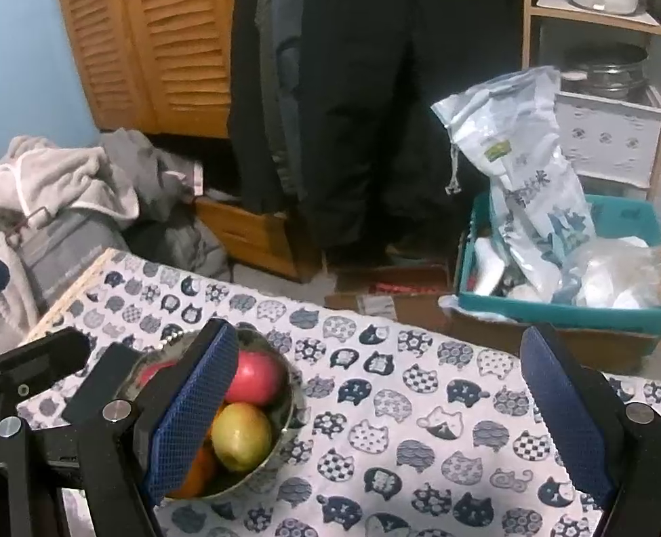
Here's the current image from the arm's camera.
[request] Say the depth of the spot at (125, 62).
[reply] 92 cm
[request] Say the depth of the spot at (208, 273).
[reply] 115 cm
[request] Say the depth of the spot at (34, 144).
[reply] 75 cm
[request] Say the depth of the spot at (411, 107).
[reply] 64 cm
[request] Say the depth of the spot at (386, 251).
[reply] 103 cm
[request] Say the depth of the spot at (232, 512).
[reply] 39 cm
